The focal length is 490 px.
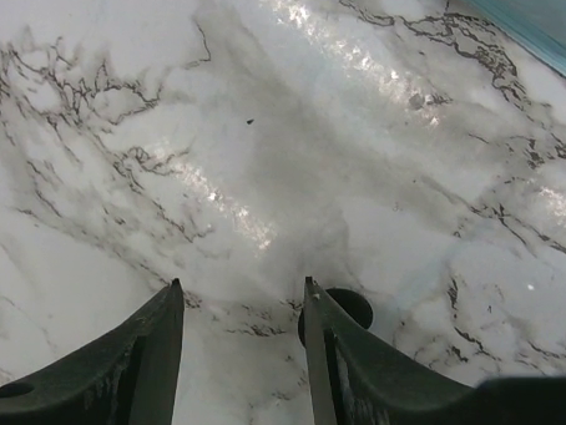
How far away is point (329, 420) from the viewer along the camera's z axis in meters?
0.100

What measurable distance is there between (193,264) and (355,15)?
0.357ft

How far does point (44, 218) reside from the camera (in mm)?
215

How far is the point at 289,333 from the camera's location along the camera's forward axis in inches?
7.26

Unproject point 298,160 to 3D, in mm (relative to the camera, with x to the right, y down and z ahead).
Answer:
(5, -19, 178)

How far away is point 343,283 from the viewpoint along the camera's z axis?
0.177 meters

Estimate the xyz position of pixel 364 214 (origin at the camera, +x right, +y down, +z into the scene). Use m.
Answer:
(0.028, 0.001, 0.172)

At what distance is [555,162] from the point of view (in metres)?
0.154

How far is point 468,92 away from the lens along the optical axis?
159 mm

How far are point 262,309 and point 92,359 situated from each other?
103mm

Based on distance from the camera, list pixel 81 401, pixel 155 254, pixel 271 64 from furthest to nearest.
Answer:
pixel 155 254 > pixel 271 64 > pixel 81 401

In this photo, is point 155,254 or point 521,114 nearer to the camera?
point 521,114

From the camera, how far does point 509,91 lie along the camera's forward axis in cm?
15.6

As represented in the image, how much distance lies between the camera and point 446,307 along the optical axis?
6.56 inches

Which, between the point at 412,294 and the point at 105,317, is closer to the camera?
the point at 412,294

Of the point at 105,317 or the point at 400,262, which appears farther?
the point at 105,317

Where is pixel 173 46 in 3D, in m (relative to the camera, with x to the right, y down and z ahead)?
(-0.042, -0.063, 0.188)

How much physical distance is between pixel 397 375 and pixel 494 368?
10.2cm

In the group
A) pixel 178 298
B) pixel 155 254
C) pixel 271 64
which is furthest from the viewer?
pixel 155 254

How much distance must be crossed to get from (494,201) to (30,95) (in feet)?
0.628

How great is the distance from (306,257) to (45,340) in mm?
134

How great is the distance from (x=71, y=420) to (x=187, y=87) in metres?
0.146

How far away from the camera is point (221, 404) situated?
0.196m
